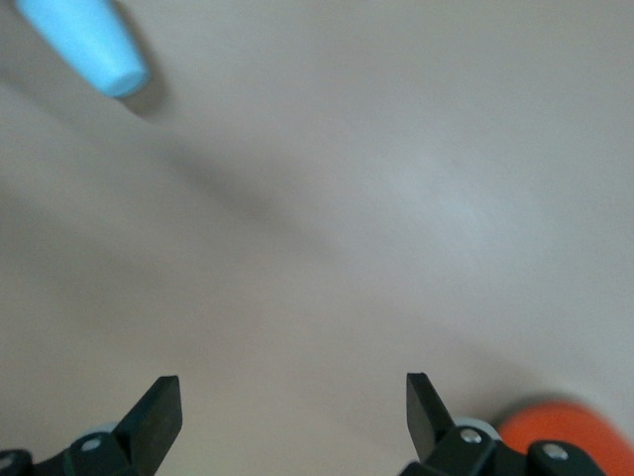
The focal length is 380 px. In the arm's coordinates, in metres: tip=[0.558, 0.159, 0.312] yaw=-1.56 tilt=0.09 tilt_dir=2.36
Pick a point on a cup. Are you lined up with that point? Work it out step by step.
Cup: at (84, 45)
Going straight down, the gripper lands at: (323, 244)
Gap right in the image ~ -0.217 m
Gap up in the image ~ 0.207 m
Image right, in the arm's axes = (cos(yaw), sin(yaw)) = (cos(-1.56), sin(-1.56)) = (0.011, -1.000)
Image up, in the arm's axes = (-sin(yaw), cos(yaw)) = (1.000, 0.011)
Move = gap right * image right + gap up * image up = -0.217 * (0.011, -1.000) + 0.207 * (1.000, 0.011) = (0.205, 0.219) m
Goal = tip + move = (0.558, 0.159) + (0.205, 0.219) = (0.763, 0.378) m
Distance to move = sqrt(0.205**2 + 0.219**2) = 0.300 m
Lined up (within 0.02 m)? 0.300 >= 0.02, so no
